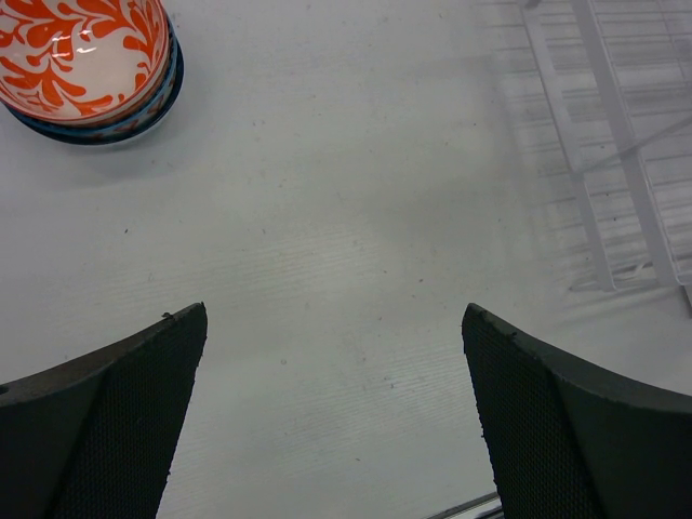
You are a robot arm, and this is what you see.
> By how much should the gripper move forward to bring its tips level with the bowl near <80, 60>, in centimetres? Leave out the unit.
22.7
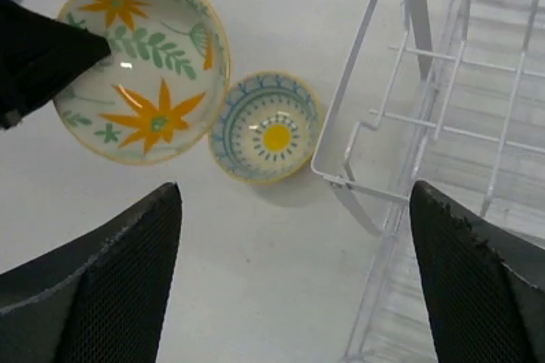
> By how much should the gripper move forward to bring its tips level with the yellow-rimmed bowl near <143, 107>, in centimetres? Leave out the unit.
15.7
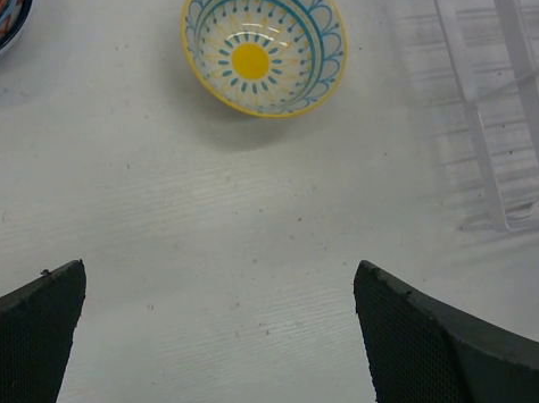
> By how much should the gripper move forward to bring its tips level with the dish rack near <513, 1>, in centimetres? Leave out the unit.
22.7
